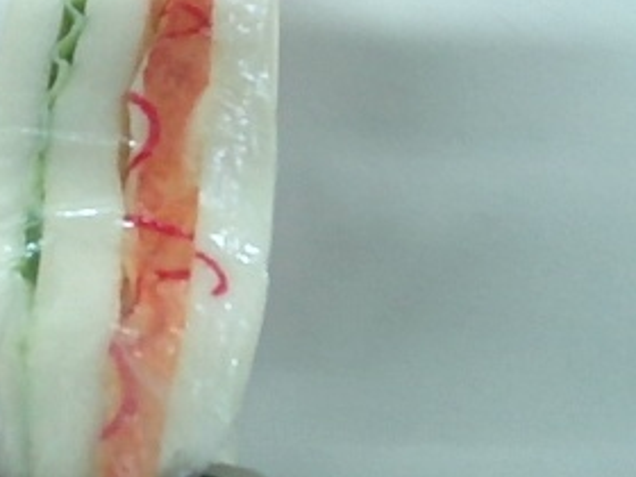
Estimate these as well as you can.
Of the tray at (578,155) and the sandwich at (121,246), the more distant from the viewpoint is the tray.
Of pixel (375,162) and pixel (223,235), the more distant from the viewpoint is pixel (375,162).
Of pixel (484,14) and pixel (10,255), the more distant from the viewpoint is pixel (484,14).
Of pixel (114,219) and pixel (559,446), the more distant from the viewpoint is pixel (559,446).
